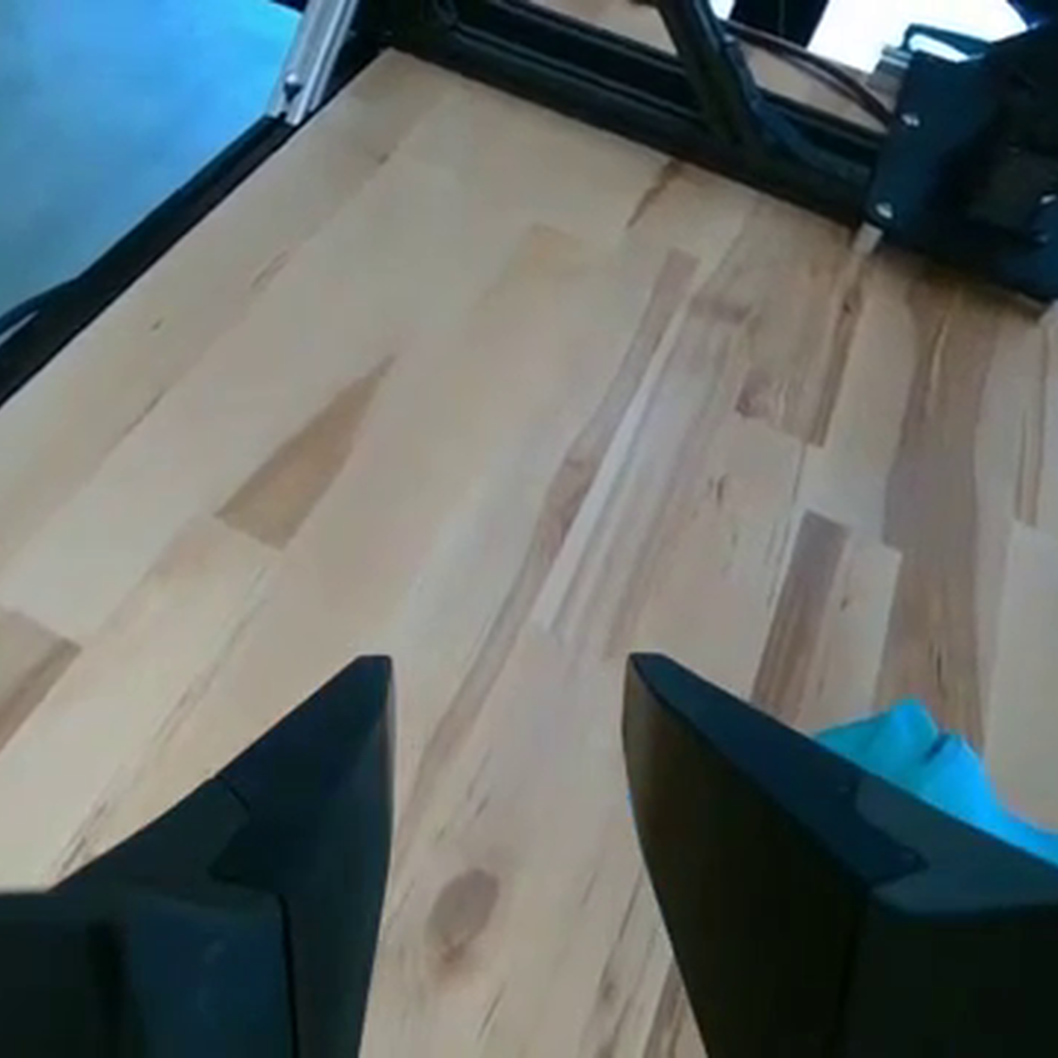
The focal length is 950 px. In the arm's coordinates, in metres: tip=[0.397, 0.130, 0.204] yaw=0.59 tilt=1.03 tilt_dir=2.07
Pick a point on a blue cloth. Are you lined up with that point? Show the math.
Blue cloth: at (894, 745)
Where the gripper would land if it went straight down: (366, 1040)
Error right in the picture ≈ 0.178 m
Error up in the picture ≈ 0.091 m
Picture right, in the arm's axes = (cos(yaw), sin(yaw)) = (cos(0.59), sin(0.59)) = (0.831, 0.556)
Picture up, in the arm's axes = (-sin(yaw), cos(yaw)) = (-0.556, 0.831)
Move = error right × picture right + error up × picture up = 0.178 × (0.831, 0.556) + 0.091 × (-0.556, 0.831) = (0.097, 0.175) m
New position = tip + move = (0.397, 0.130) + (0.097, 0.175) = (0.494, 0.305) m
Distance to move = √(0.097² + 0.175²) = 0.200 m
Lined up (within 0.02 m)? 0.200 ≥ 0.02, so no
